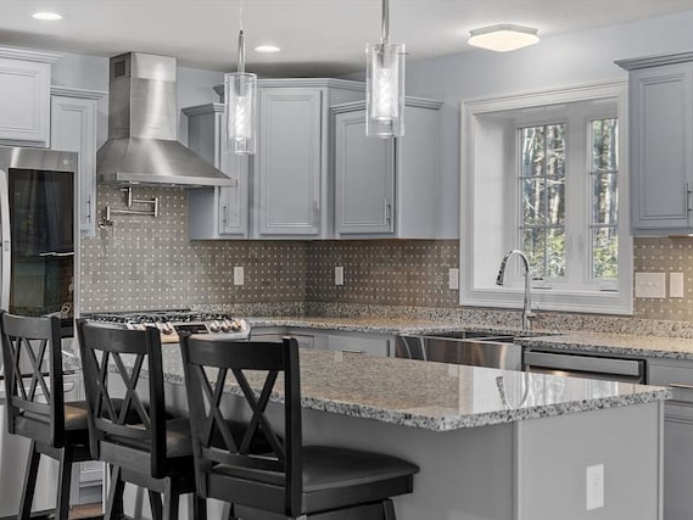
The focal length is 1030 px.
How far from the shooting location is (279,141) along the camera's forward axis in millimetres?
6180

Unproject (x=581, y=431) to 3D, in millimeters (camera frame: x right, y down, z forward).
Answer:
(615, 450, 2715)

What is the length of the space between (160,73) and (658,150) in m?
2.81

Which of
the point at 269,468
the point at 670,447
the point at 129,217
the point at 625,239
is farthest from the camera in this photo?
the point at 129,217

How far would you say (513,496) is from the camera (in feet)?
8.22

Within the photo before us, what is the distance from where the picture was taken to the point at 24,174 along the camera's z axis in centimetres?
487

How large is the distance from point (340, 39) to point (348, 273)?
5.64ft

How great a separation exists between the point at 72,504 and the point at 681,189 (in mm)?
3338

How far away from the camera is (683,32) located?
4.91 m

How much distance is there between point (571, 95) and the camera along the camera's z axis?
5339mm

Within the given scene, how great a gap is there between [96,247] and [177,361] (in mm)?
2665

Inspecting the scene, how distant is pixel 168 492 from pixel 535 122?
3677 millimetres

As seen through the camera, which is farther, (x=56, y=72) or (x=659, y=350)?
(x=56, y=72)

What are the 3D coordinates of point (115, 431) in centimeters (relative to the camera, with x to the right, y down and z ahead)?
(-66, 49, 296)

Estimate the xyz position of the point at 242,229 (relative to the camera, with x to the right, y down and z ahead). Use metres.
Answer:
(-0.62, -0.18, 6.19)

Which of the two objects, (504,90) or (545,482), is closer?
(545,482)

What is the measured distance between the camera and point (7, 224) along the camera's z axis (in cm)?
474

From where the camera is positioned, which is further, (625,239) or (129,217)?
(129,217)

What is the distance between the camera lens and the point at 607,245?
5489 mm

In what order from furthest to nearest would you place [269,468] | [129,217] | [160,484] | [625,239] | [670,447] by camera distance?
[129,217]
[625,239]
[670,447]
[160,484]
[269,468]

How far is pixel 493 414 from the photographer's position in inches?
94.9

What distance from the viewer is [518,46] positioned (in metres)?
5.13

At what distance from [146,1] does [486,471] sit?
2.98 meters
